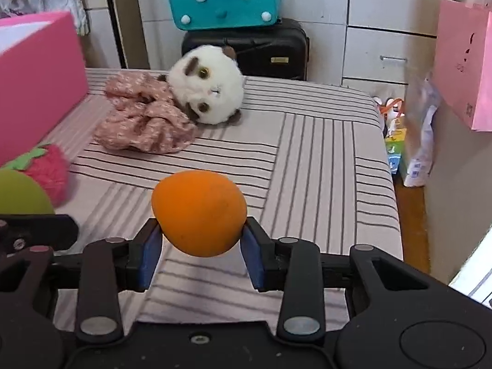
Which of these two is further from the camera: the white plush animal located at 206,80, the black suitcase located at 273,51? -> black suitcase
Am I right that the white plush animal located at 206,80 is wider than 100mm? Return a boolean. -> False
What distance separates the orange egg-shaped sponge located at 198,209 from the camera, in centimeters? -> 13.3
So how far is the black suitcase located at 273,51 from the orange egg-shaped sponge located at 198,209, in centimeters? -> 83.1
